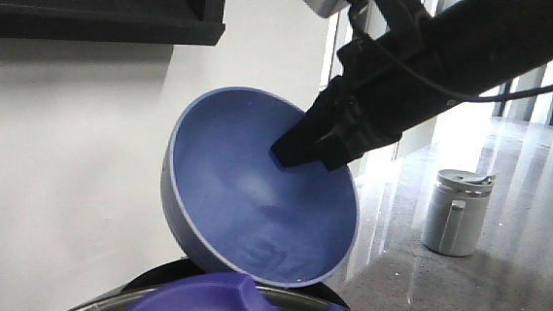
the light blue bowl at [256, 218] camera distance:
36.9 cm
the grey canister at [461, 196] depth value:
74.5 cm
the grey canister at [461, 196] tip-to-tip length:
14.1 cm
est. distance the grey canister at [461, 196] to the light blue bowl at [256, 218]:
49.9 cm
